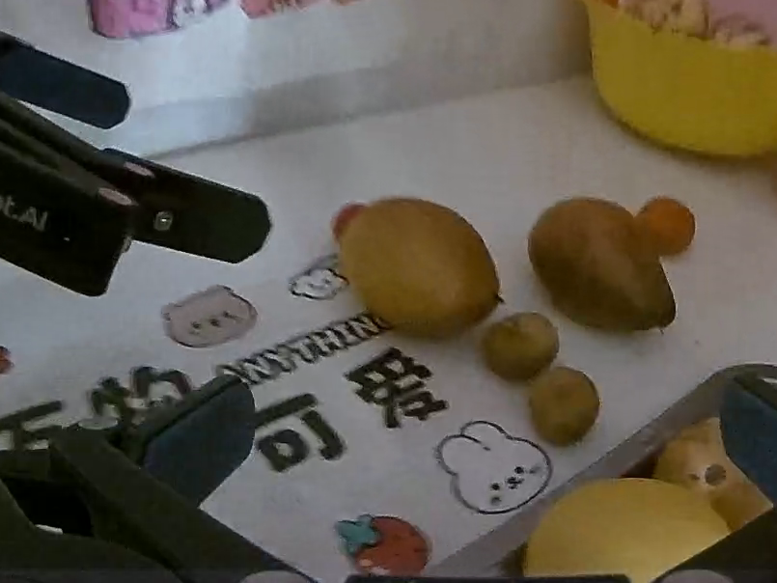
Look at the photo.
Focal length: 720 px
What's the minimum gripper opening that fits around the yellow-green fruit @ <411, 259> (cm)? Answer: Looks like 5.4 centimetres.
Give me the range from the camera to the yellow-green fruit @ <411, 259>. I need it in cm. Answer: Looks like 28.1 centimetres.
